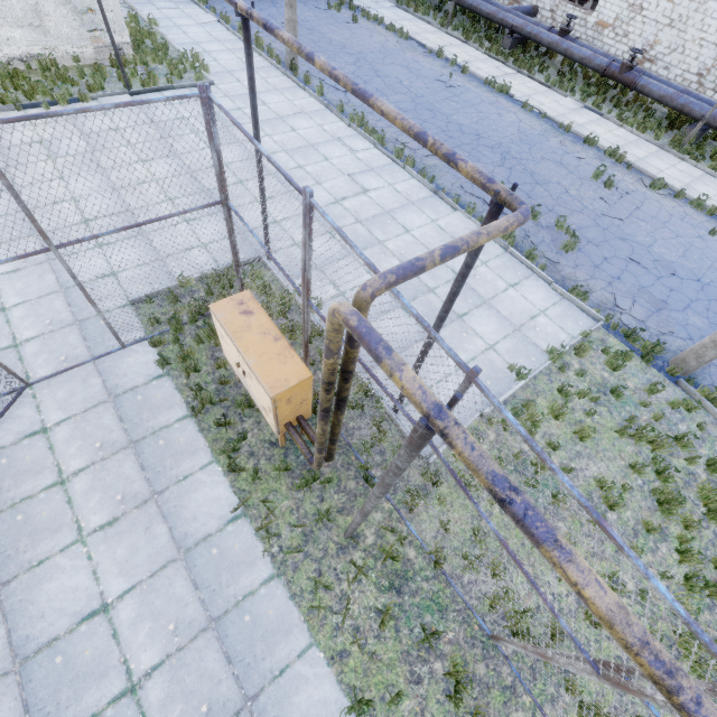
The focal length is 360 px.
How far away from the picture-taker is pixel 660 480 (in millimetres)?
6793

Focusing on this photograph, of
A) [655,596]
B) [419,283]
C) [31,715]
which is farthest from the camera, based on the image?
[419,283]

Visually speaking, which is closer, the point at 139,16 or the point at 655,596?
the point at 655,596

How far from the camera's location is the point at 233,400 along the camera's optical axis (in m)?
6.59

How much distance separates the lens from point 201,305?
23.8 ft

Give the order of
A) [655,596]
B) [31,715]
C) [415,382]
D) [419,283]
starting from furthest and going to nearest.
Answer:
[419,283], [655,596], [31,715], [415,382]

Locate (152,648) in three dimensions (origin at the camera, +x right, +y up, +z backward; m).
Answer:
(-2.63, -3.71, -4.59)

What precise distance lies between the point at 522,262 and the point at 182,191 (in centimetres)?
950

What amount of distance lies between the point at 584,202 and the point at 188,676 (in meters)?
15.5

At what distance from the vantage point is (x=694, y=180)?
1420 cm

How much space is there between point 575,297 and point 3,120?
35.4ft

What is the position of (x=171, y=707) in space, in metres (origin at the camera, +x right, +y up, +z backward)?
(-2.25, -4.21, -4.32)

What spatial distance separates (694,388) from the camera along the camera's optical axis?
8219mm

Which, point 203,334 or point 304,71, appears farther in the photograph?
point 304,71

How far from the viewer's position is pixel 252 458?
19.9ft

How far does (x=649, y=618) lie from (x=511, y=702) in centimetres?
262

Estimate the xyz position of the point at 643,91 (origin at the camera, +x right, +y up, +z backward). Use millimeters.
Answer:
(13297, 12461, -16719)

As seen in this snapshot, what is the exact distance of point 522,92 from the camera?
17.0 m

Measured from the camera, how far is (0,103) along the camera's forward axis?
10.9 m

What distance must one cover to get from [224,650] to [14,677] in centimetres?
241

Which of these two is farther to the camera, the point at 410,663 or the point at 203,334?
the point at 203,334

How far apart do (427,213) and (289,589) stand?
9863 millimetres

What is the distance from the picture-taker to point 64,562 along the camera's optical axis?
16.3 feet
